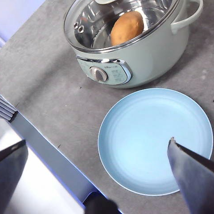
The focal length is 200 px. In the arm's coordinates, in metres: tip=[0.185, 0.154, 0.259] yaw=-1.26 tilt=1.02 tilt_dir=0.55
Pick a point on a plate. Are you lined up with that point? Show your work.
Plate: pixel (155, 141)
Where the gripper would land if lowered straight down: (153, 205)
Offset right in the picture ≈ 0.022 m
Offset up in the picture ≈ 0.104 m
Picture right, in the arm's axes = (cos(yaw), sin(yaw)) = (cos(-1.26), sin(-1.26)) = (0.306, -0.952)
Picture up, in the arm's axes = (-sin(yaw), cos(yaw)) = (0.952, 0.306)
Move = offset right × picture right + offset up × picture up = 0.022 × (0.306, -0.952) + 0.104 × (0.952, 0.306) = (0.106, 0.011) m
Target = tip + move = (0.185, 0.154) + (0.106, 0.011) = (0.291, 0.165) m
Distance to move = √(0.106² + 0.011²) = 0.107 m
Lined up (within 0.02 m)? 0.107 ≥ 0.02, so no
